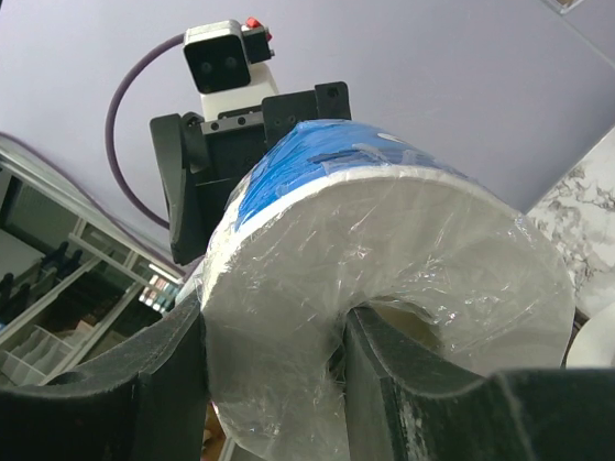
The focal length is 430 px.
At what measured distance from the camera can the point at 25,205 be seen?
271.8 centimetres

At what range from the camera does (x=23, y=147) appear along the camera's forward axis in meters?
0.819

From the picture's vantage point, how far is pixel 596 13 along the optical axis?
2.005ft

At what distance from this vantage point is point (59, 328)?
2281mm

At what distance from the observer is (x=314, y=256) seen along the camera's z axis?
11.1 centimetres

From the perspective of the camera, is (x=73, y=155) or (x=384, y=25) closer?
(x=384, y=25)

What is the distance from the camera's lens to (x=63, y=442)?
0.048m

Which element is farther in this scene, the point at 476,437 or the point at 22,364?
the point at 22,364

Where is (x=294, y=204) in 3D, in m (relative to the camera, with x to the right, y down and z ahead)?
(-0.003, -0.006, 0.106)

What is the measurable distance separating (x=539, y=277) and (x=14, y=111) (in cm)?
94.2

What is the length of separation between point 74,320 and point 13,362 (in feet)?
1.276

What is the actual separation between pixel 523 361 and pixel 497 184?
657 mm

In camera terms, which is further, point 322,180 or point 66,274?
point 66,274

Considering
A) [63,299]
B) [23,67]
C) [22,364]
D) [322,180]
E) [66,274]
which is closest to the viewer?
[322,180]

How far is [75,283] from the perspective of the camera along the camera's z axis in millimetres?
2569

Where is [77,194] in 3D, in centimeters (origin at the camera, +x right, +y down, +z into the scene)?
(-44.7, -7.0, 82.4)

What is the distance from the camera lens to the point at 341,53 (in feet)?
2.222

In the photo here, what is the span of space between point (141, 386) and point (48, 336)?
254.2 centimetres

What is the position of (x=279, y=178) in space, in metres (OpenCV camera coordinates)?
(-0.008, -0.015, 0.124)

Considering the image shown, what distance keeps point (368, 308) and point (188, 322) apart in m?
0.046

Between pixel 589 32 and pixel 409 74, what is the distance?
0.251 metres

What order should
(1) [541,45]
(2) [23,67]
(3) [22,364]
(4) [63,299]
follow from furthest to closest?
(4) [63,299] → (3) [22,364] → (2) [23,67] → (1) [541,45]

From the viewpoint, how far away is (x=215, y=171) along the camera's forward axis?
0.321 m
